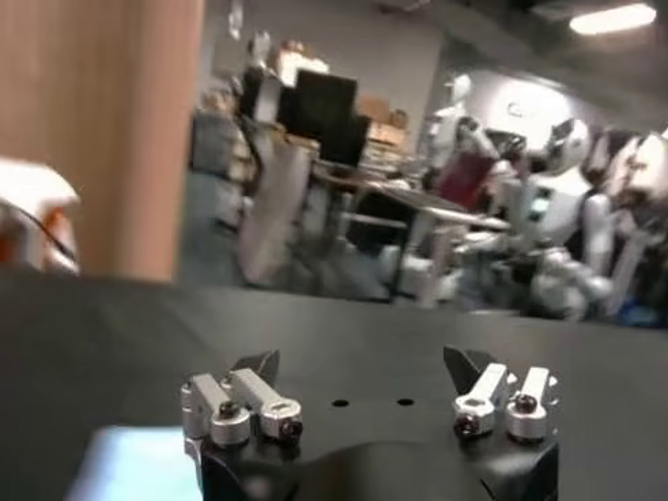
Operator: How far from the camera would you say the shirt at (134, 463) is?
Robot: 28.7 cm from the camera.
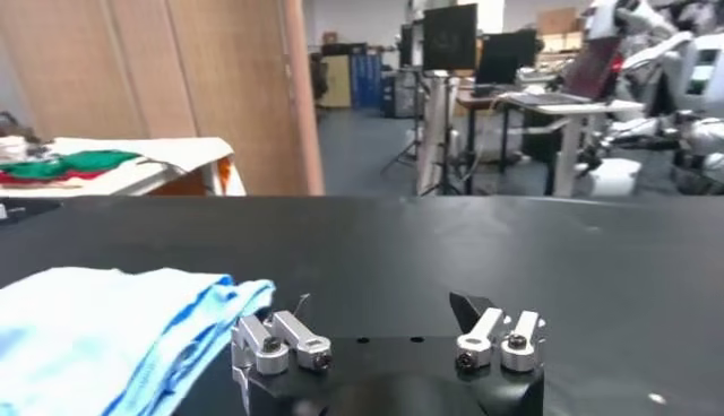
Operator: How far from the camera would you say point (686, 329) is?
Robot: 31.1 cm from the camera.
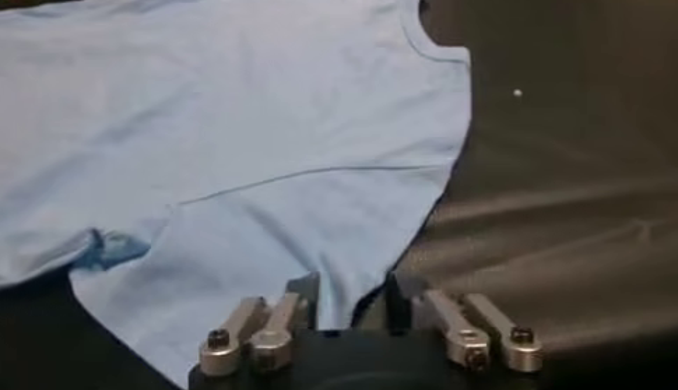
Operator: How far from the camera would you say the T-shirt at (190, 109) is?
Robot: 33.4 cm from the camera.
